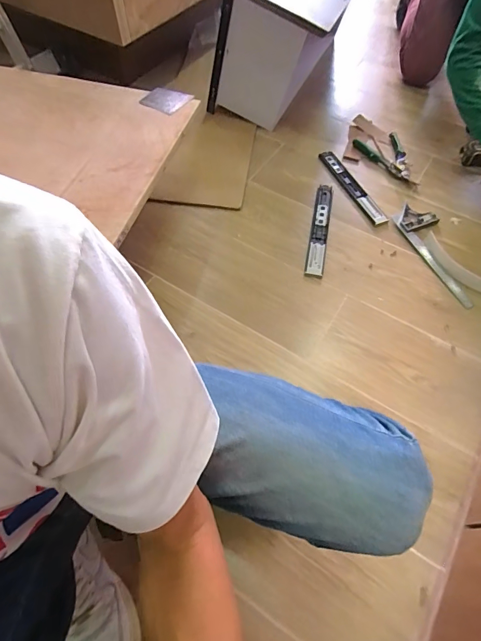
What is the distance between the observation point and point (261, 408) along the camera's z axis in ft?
1.19

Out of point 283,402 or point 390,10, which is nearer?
point 283,402

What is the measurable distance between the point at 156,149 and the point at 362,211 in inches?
21.76

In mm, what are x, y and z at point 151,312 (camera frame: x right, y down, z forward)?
(-49, -4, 210)

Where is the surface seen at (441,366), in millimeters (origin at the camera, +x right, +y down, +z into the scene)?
(417, 97, 792)

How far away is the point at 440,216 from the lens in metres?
1.01

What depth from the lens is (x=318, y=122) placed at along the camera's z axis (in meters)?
1.31

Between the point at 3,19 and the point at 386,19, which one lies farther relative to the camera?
the point at 386,19

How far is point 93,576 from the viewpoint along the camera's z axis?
1.743ft

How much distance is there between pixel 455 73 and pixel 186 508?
1.19 m

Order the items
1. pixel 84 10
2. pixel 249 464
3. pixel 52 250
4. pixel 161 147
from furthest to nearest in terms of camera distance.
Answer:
pixel 84 10, pixel 161 147, pixel 249 464, pixel 52 250

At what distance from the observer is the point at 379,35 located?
1634 millimetres

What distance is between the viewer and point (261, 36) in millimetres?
984

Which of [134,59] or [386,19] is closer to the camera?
[134,59]

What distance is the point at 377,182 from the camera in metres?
1.07

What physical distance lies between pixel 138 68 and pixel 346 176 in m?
0.92

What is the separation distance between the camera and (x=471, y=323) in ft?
2.77

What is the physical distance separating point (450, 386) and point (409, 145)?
2.562 feet

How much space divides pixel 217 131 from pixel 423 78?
76.2 centimetres

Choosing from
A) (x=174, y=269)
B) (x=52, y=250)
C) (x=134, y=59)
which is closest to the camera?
(x=52, y=250)

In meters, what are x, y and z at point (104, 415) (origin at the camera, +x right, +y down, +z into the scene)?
(-0.065, 0.046, 0.182)

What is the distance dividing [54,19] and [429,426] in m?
1.46

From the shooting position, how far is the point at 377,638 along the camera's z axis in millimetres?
556
